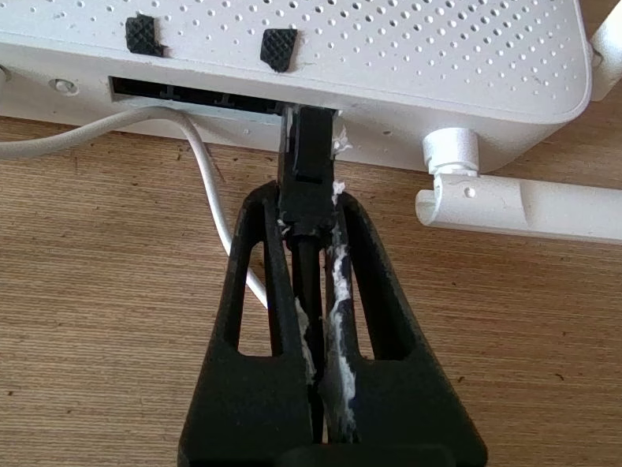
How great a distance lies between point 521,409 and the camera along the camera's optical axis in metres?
0.14

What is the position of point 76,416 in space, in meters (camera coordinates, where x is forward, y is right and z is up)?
(0.111, -0.053, -0.042)

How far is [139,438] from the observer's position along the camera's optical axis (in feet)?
0.37

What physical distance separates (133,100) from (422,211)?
0.257 ft

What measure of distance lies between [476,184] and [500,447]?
0.224 feet

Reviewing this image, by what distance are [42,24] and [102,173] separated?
0.04 meters

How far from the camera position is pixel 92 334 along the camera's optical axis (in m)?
0.12

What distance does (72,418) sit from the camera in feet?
0.36

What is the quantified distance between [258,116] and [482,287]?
79 mm

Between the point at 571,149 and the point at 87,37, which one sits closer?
the point at 87,37

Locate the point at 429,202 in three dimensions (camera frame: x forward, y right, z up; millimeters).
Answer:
(133, 29, 8)

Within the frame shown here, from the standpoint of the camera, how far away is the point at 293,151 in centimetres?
11.8

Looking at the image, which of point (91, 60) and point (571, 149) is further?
point (571, 149)

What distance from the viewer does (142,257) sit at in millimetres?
126

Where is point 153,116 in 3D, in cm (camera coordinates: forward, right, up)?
(11.8, -3.8, 2.8)

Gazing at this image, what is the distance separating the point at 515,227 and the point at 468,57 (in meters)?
0.04

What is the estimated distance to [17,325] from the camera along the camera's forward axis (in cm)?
11.3

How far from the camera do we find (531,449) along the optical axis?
0.14 meters

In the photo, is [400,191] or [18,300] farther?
[400,191]

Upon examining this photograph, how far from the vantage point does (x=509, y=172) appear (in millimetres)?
168

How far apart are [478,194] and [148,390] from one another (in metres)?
0.09
